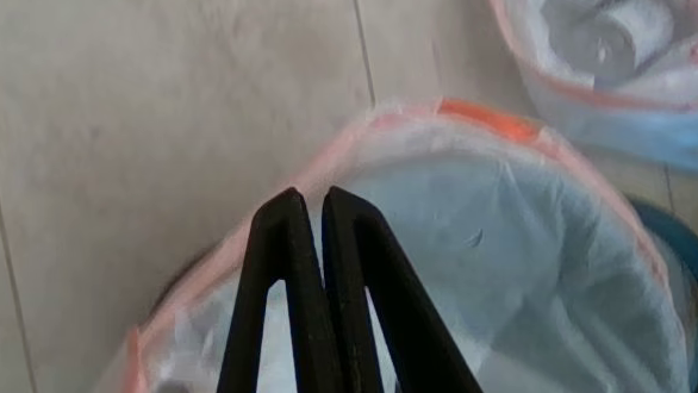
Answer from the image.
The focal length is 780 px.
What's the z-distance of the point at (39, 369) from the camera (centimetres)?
About 52.1 cm.
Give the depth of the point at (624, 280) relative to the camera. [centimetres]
About 37.5 cm.
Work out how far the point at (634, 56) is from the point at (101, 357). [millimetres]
About 493 mm.
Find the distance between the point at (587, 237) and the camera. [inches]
About 14.5 in.
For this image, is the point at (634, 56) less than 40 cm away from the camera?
No.
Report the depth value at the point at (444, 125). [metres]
About 0.352 m.
